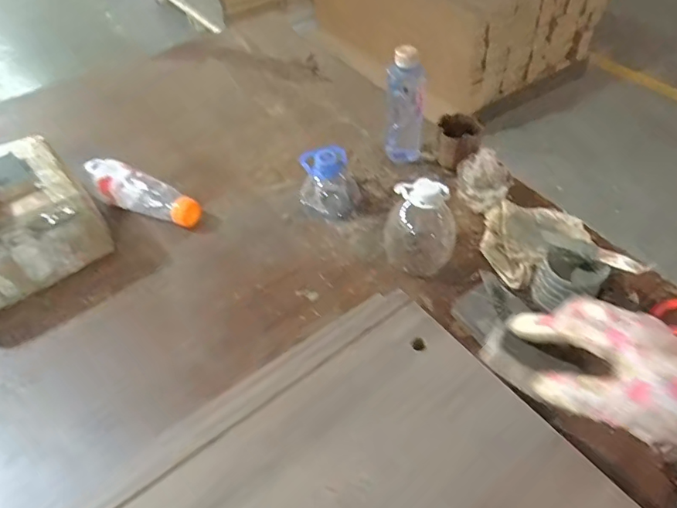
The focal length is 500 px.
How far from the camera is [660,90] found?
2090 millimetres

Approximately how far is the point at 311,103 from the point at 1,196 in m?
0.49

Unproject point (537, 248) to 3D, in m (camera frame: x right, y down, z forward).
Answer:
(0.260, -0.007, 0.631)

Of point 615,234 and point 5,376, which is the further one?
point 615,234

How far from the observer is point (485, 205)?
70.4 cm

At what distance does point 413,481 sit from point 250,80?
815 millimetres

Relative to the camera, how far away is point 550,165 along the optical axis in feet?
6.35

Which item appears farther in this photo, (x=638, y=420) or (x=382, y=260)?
(x=382, y=260)

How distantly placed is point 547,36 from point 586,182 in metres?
0.64

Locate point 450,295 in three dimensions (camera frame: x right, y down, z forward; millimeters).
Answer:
(143, 53, 623)

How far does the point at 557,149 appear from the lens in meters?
1.97

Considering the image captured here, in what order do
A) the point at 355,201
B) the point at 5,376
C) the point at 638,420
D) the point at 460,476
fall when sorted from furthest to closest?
the point at 355,201
the point at 5,376
the point at 460,476
the point at 638,420

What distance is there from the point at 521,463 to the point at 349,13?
2.12m

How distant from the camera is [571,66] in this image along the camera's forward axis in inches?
80.75

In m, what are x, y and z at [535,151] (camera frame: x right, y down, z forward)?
(0.799, -0.416, 1.955)

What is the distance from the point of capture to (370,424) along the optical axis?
400 mm

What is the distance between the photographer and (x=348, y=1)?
2.18 meters

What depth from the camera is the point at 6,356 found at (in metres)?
0.60

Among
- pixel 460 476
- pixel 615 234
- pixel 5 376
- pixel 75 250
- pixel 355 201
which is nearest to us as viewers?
pixel 460 476

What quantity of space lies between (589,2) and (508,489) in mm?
2182

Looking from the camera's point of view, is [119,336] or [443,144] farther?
[443,144]

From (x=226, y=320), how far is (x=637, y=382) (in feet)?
1.50

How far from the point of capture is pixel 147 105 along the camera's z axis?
91.1cm
